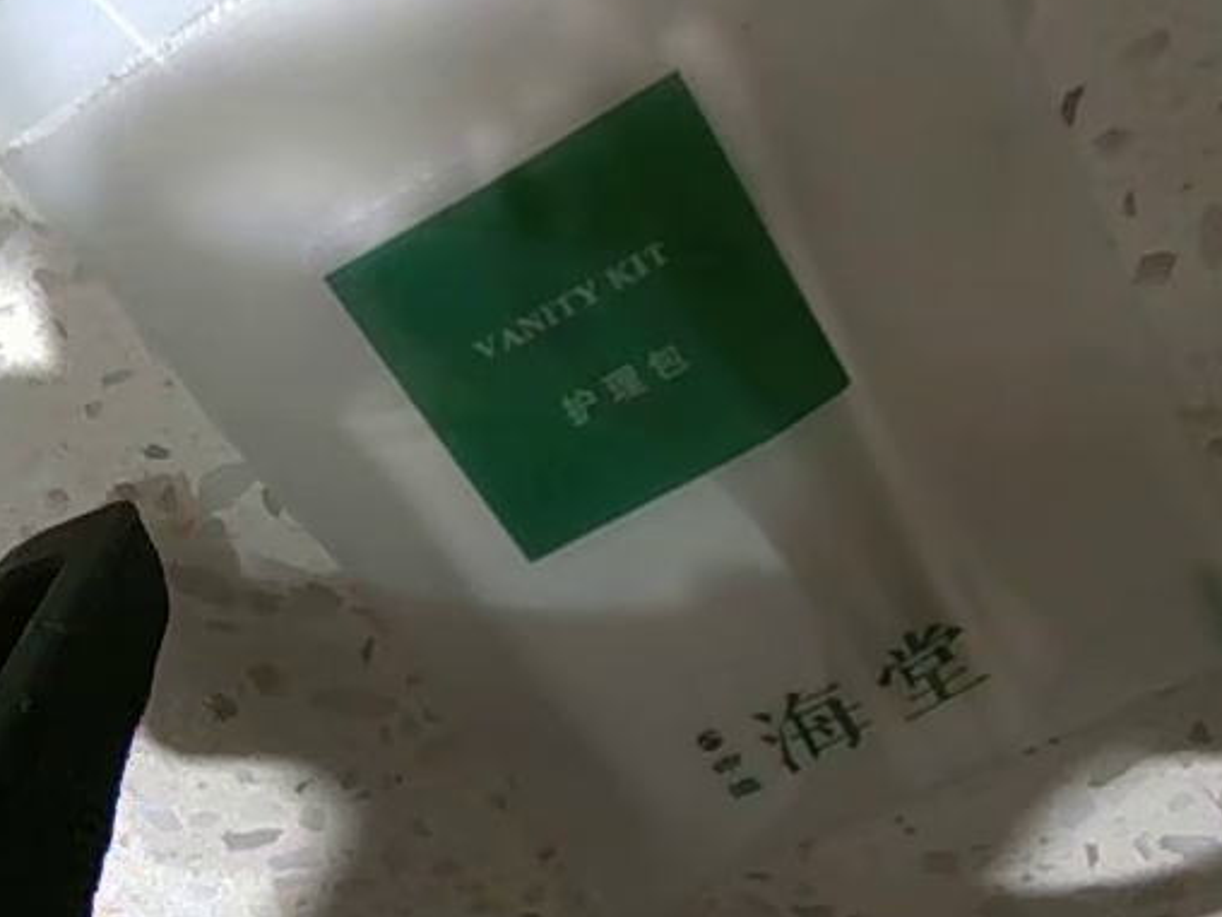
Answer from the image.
[request] I'm about to grab the green label at <590, 326>. How wide is it? Reply in plain English.
[reply] Around 30mm across.
